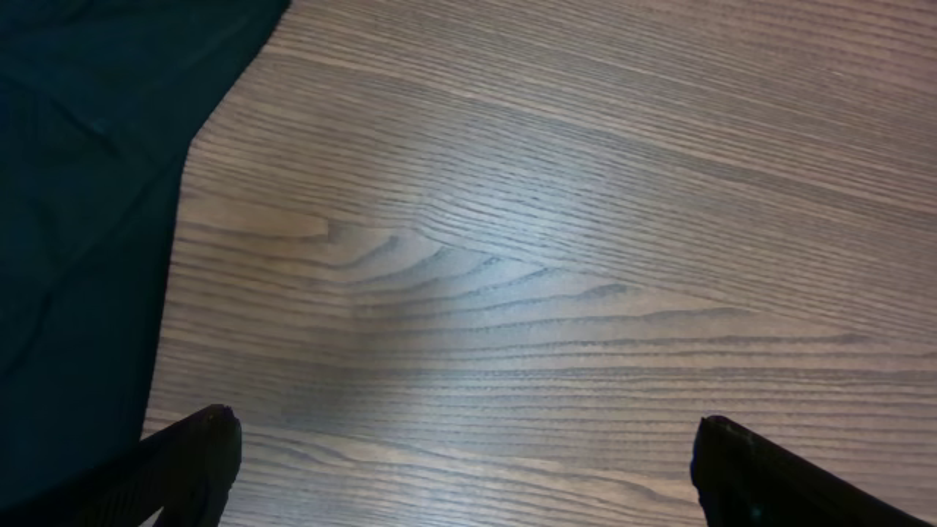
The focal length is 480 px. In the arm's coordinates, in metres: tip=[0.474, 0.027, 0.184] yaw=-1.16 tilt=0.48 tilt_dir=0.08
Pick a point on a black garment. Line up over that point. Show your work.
Black garment: at (122, 68)
Going straight down, the gripper lands at: (414, 318)
Offset right in the image ≈ -0.154 m
Offset up in the image ≈ 0.134 m
Image right, in the arm's axes = (cos(yaw), sin(yaw)) = (cos(-1.16), sin(-1.16)) = (0.399, -0.917)
Image up, in the arm's axes = (-sin(yaw), cos(yaw)) = (0.917, 0.399)
Move = offset right · image right + offset up · image up = -0.154 · (0.399, -0.917) + 0.134 · (0.917, 0.399) = (0.061, 0.195) m
New position = tip + move = (0.474, 0.027) + (0.061, 0.195) = (0.535, 0.222) m
Length of the move = √(0.061² + 0.195²) = 0.204 m
Already lined up (within 0.02 m)? 0.204 ≥ 0.02, so no
